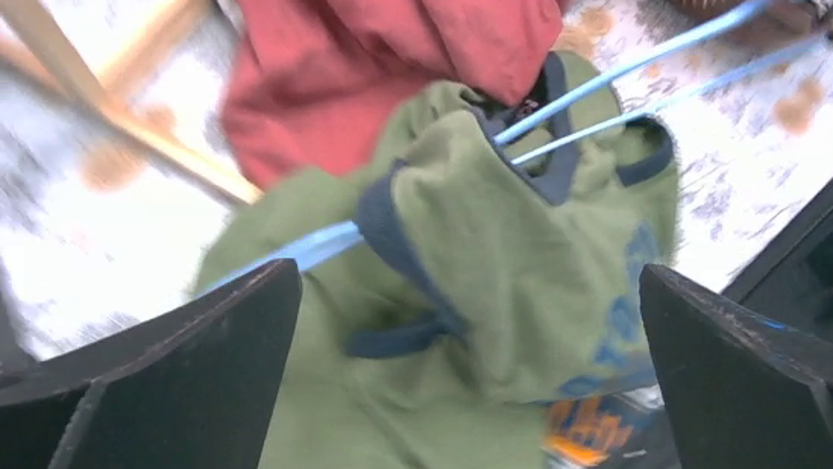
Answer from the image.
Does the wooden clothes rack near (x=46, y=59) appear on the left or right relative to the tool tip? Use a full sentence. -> Relative to the end effector, the wooden clothes rack near (x=46, y=59) falls on the left.
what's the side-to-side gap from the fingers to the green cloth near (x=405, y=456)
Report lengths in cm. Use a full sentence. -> To line the gripper up with the green cloth near (x=405, y=456), it needs to move 4 centimeters left.
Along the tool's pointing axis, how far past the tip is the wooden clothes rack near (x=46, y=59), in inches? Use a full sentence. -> The approach depth from the fingertips to the wooden clothes rack near (x=46, y=59) is about 7 inches.
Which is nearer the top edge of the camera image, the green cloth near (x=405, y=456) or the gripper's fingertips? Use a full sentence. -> The gripper's fingertips are closer to the top edge than the green cloth near (x=405, y=456).
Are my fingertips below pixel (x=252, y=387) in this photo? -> No.
